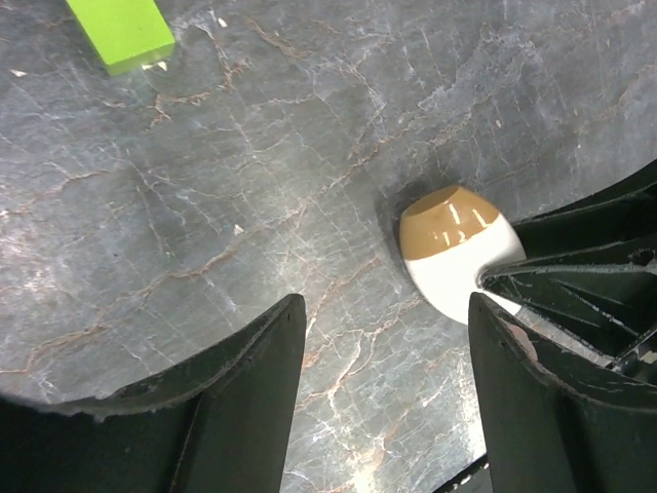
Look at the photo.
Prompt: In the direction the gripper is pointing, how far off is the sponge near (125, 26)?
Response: 7.5 cm

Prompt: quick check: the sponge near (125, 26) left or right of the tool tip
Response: Left

